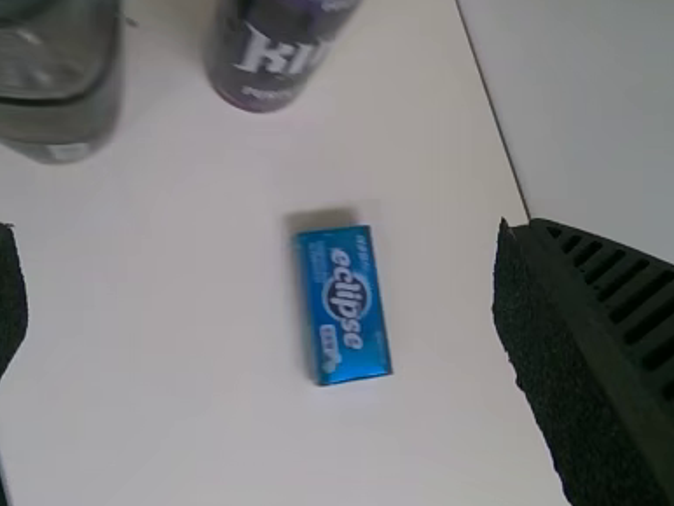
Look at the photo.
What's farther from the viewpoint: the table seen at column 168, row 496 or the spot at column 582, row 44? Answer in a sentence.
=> It would be the spot at column 582, row 44.
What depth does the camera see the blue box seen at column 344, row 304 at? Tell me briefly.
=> Somewhere near 13.7 inches.
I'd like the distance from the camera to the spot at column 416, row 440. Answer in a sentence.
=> The spot at column 416, row 440 sits about 14.7 inches away.
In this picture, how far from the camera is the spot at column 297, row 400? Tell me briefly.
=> Roughly 14.1 inches from the viewpoint.
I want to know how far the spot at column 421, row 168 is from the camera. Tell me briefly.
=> About 15.3 inches from the camera.
